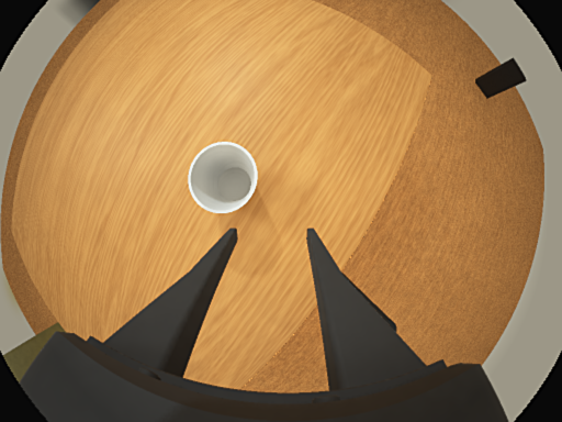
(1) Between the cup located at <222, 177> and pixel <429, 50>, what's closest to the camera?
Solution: The cup located at <222, 177> sits closer.
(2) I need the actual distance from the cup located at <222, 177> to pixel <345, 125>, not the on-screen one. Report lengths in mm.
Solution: Approximately 217 mm.
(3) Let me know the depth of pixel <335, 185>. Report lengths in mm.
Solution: Maybe 296 mm.
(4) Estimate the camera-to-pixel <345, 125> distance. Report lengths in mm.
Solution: Maybe 293 mm.
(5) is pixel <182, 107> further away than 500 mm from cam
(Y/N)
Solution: N
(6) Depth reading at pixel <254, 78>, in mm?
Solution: Roughly 284 mm.
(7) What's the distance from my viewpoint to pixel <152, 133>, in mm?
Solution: 279 mm, roughly.
